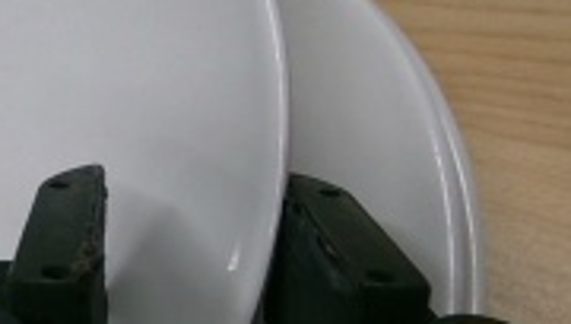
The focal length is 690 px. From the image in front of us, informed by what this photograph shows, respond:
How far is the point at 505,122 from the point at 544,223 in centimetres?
2.3

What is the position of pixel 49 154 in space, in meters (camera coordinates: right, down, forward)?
(-0.049, -0.002, 0.137)

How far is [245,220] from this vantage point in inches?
3.90

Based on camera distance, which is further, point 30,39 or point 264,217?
point 30,39

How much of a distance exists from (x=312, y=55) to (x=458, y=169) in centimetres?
3.7

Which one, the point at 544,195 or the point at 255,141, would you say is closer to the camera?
the point at 255,141

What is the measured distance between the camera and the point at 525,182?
0.14 metres

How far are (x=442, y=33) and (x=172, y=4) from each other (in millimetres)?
61

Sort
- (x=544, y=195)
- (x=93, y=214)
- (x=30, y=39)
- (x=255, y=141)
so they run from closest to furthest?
(x=93, y=214)
(x=255, y=141)
(x=544, y=195)
(x=30, y=39)

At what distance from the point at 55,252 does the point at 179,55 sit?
6.3 cm

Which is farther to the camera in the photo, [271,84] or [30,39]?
[30,39]

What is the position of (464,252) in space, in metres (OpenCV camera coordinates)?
(0.026, 0.014, 0.111)

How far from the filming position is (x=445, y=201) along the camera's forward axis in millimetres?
115

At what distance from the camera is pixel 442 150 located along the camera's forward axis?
12.4 cm

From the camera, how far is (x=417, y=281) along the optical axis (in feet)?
0.25

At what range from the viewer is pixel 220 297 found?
0.10 metres

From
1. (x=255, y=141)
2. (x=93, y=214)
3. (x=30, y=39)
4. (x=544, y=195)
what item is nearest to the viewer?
(x=93, y=214)

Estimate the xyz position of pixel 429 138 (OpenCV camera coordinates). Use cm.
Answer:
(2.4, -0.4, 12.6)

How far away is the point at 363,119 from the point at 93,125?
0.05 meters

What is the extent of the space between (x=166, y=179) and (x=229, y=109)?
0.051 feet

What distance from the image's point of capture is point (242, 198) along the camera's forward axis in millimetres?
101

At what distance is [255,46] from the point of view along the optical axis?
0.12 meters

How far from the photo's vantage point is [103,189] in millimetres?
93
